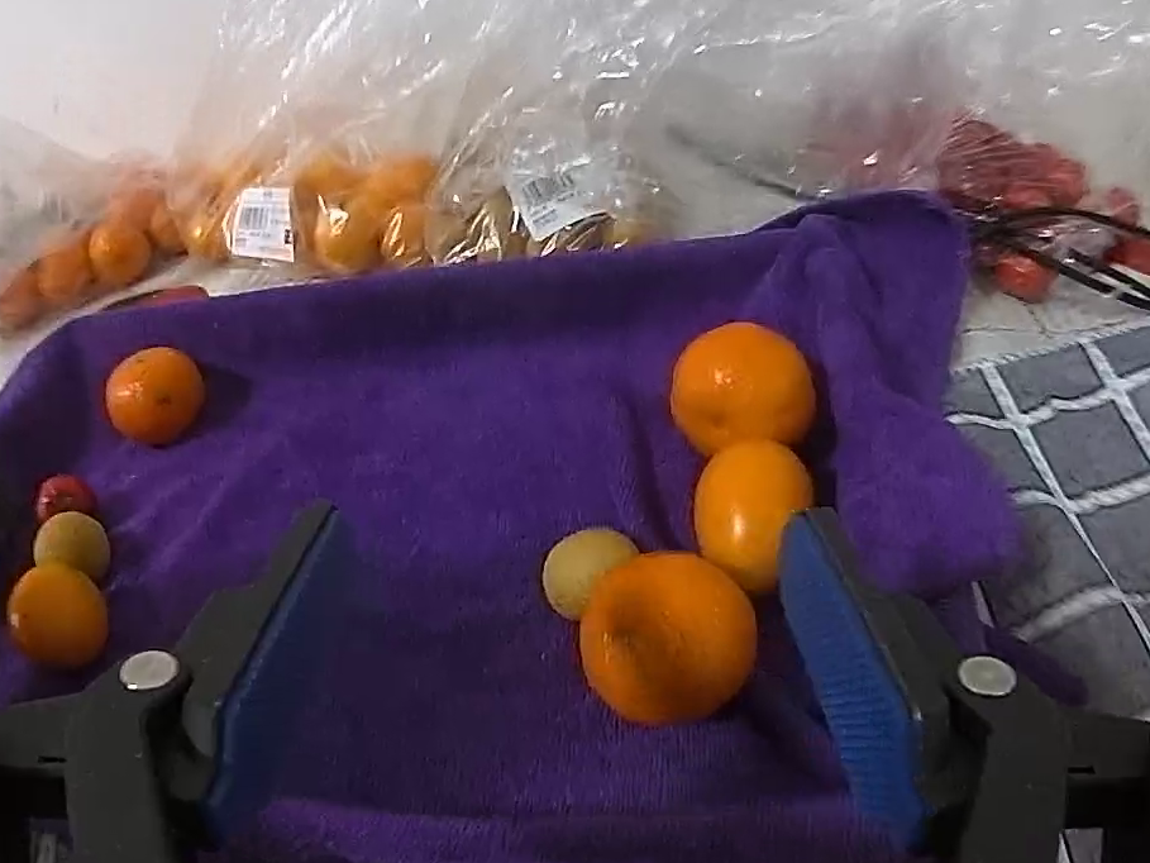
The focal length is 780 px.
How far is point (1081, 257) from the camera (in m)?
0.268
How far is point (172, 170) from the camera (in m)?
0.419
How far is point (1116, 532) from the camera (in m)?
0.179
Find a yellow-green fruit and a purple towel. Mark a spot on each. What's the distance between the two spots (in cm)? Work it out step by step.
Yellow-green fruit: at (569, 573), depth ~ 18.7 cm
Purple towel: at (478, 414), depth ~ 26.9 cm
Gap across the image ~ 4.4 cm
Depth gap = 26.9 - 18.7 = 8.2 cm
Distance = sqrt(gap across the image**2 + depth gap**2) = sqrt(4.4**2 + 8.2**2) = 9.3 cm
